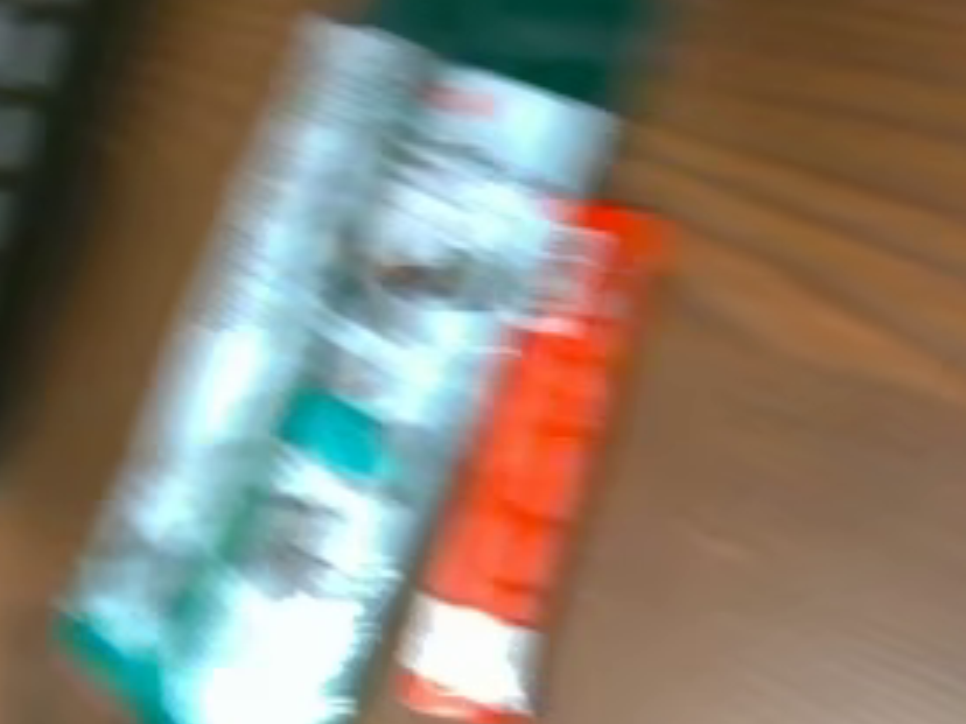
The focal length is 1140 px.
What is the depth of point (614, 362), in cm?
32.0
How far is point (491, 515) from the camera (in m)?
0.33
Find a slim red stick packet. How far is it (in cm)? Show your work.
Pixel: (505, 533)
Edge pixels: (455, 716), (603, 206)
Size in the image = sqrt((603 - 455)^2 + (716 - 206)^2) = 531 px
Physical size ≈ 15.5 cm
Distance = focal length * physical size / size in the image = 1140 * 15.5 / 531 = 33.3 cm
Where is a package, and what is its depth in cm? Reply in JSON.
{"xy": [239, 585], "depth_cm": 39.2}
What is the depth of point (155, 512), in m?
0.43
